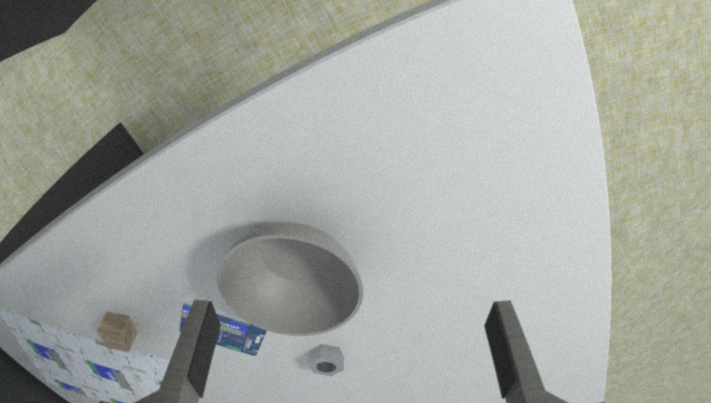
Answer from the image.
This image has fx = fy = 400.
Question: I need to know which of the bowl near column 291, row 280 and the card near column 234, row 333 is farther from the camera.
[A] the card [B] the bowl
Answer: A

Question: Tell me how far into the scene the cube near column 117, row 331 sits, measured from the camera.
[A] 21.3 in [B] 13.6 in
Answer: B

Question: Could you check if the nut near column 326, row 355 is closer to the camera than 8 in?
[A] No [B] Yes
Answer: A

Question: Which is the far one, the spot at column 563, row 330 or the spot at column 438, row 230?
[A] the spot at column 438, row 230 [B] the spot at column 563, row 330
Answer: B

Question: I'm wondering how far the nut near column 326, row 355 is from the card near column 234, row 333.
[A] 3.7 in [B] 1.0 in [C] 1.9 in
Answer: A

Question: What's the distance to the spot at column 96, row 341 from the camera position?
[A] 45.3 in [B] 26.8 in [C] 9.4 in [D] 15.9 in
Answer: D

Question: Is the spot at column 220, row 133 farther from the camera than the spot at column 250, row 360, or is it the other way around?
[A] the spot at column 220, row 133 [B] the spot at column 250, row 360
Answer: B

